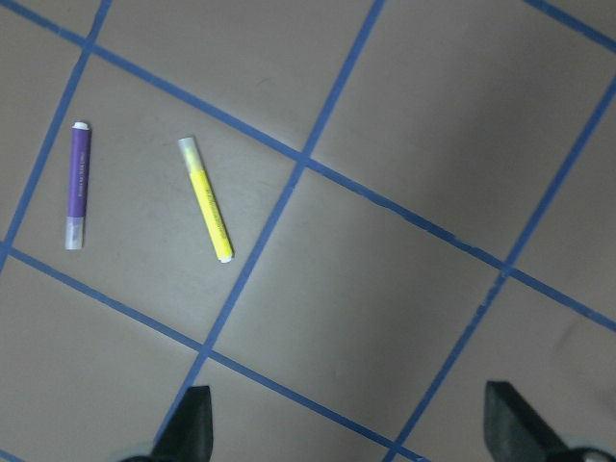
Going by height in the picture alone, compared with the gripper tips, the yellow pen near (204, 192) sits higher.
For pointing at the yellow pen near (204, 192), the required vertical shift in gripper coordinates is up.
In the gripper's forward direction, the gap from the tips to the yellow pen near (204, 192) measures 12.2 inches.
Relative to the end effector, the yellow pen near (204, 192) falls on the left.
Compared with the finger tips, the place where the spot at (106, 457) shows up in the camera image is lower.
